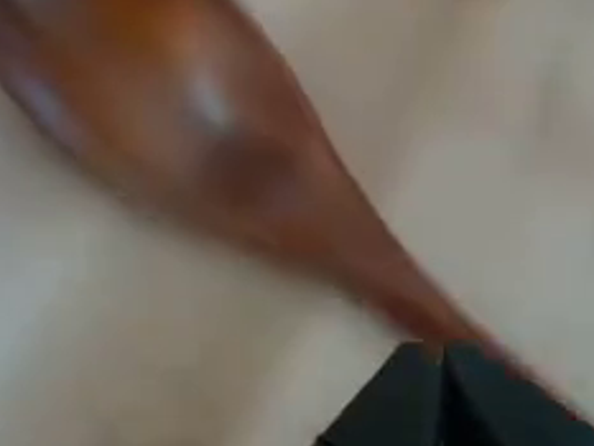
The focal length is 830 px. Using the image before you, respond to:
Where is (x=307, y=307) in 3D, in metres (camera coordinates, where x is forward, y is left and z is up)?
(0.155, -0.002, -0.016)

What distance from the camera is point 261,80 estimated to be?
14.8 cm

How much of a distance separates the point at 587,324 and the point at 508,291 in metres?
0.02

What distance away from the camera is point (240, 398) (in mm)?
149

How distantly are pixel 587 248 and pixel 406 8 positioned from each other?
0.06 m

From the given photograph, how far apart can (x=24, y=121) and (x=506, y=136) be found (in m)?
0.09

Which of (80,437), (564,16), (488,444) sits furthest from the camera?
(564,16)

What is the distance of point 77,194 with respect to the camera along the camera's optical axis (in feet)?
0.50

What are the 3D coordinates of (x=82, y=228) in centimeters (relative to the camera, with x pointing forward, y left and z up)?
(15.2, 3.8, -0.1)

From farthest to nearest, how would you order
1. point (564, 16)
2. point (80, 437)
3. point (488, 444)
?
point (564, 16) > point (80, 437) > point (488, 444)

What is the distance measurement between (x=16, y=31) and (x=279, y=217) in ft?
0.17

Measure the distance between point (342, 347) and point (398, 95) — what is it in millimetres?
52

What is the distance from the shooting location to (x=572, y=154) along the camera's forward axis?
170mm

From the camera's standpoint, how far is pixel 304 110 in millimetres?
154

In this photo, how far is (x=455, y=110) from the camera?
16.8 centimetres

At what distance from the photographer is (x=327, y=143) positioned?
0.515 ft

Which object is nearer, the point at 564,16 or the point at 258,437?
the point at 258,437

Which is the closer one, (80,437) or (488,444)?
(488,444)

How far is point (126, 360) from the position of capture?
148 mm

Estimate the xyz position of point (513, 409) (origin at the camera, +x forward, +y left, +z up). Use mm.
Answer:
(81, -22, -19)

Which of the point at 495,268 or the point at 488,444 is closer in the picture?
the point at 488,444

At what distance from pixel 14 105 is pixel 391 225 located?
0.07 metres

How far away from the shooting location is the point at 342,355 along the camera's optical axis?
154 mm
